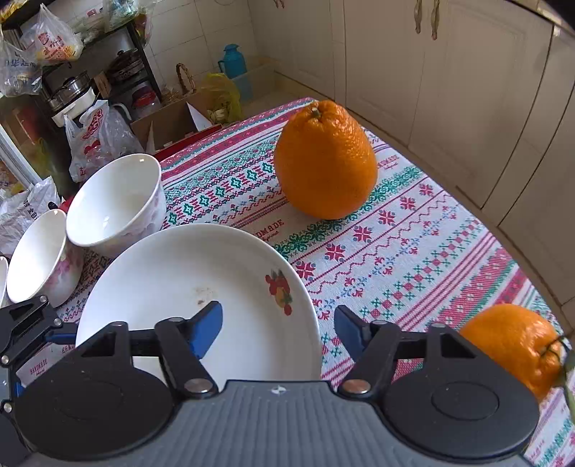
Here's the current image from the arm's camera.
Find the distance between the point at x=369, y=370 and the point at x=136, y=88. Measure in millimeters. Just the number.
1692

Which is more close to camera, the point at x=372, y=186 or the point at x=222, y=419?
point at x=222, y=419

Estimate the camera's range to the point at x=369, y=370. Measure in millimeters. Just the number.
63

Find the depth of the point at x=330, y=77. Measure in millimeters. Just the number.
1045

